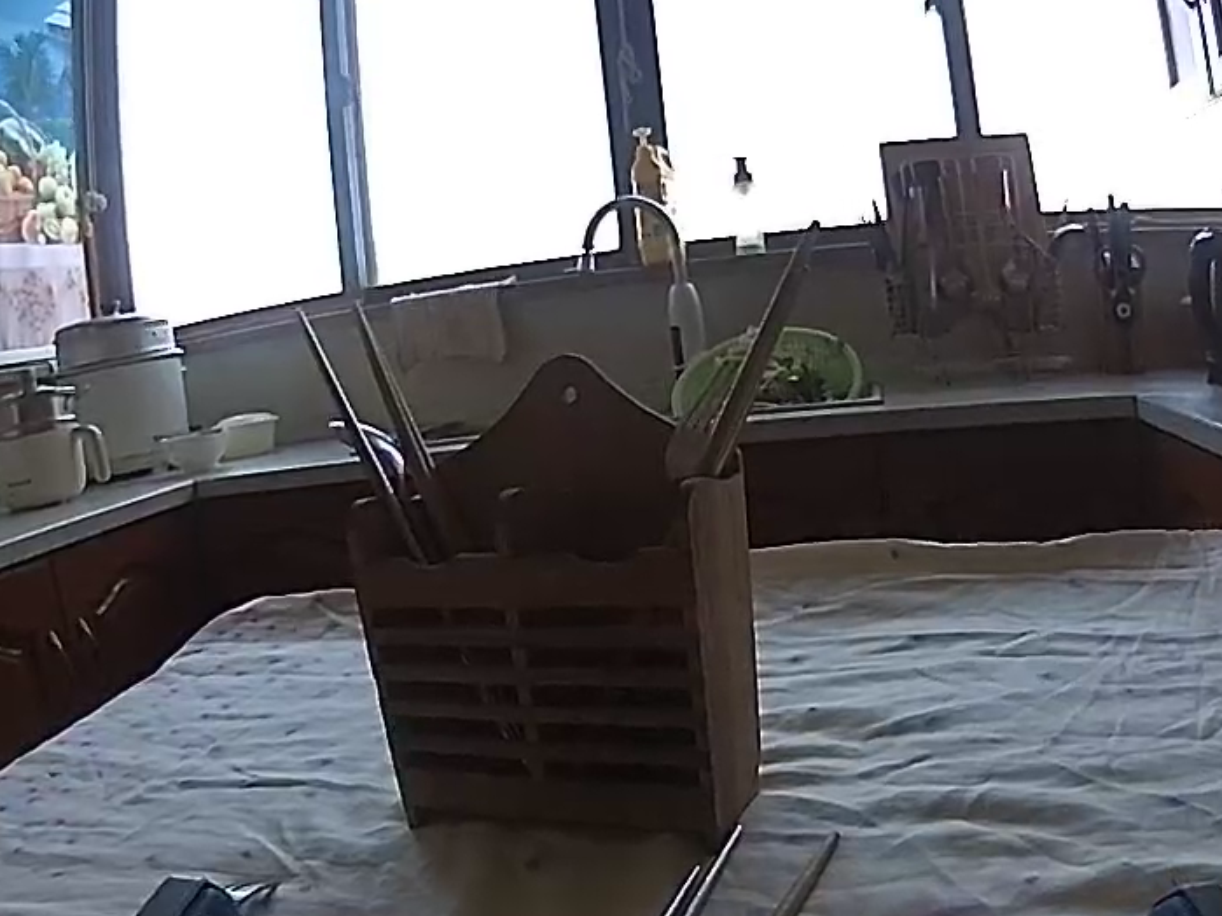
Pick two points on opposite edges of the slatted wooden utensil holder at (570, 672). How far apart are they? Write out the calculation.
True size ≈ 18.8 cm
Edge pixels: (538, 371), (566, 822)
Apparent size = √((566 - 538)² + (822 - 371)²) = 452 px
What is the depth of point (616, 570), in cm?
38.4
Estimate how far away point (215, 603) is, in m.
1.643
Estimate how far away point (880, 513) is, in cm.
144.0
